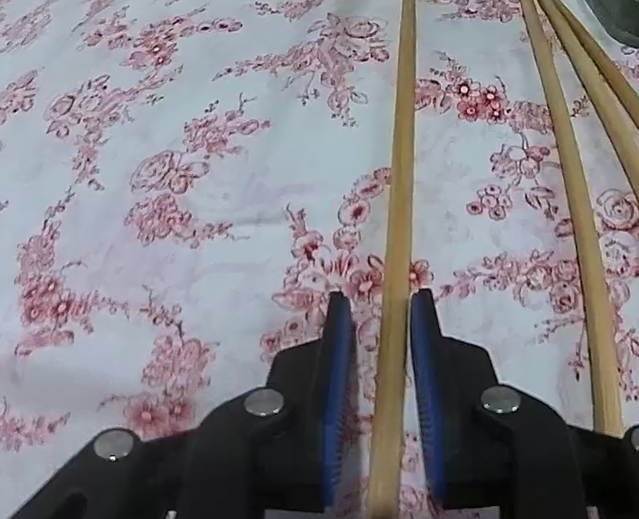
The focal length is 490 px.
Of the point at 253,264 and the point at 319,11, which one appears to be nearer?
the point at 253,264

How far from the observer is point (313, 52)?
199 mm

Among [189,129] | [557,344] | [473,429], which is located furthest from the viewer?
[189,129]

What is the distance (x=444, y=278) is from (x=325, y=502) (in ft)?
0.266

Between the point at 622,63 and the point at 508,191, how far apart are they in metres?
0.102

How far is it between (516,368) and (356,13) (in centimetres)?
17.6

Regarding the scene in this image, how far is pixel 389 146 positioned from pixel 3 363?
15.4 centimetres

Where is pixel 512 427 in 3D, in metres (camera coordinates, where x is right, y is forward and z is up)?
(0.031, 0.074, -0.029)

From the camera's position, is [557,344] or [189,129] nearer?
[557,344]

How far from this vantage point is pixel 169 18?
0.231 meters

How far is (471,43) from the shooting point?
0.192 metres

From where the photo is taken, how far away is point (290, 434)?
81 mm

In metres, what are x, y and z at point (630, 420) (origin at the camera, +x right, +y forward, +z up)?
(0.080, 0.107, -0.046)

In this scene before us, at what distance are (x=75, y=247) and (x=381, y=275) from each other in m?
0.105

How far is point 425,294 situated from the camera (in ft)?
0.398

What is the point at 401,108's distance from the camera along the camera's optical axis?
17.4 centimetres

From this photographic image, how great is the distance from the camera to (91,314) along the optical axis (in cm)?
14.4

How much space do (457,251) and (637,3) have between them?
15.7 cm

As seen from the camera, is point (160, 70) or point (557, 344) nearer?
point (557, 344)

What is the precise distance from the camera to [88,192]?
0.561ft

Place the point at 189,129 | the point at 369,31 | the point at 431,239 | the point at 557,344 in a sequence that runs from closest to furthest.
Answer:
1. the point at 557,344
2. the point at 431,239
3. the point at 189,129
4. the point at 369,31

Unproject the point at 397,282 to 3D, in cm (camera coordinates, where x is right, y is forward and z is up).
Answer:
(2.2, 13.8, -0.7)

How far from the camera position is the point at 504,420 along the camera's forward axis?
0.076 metres
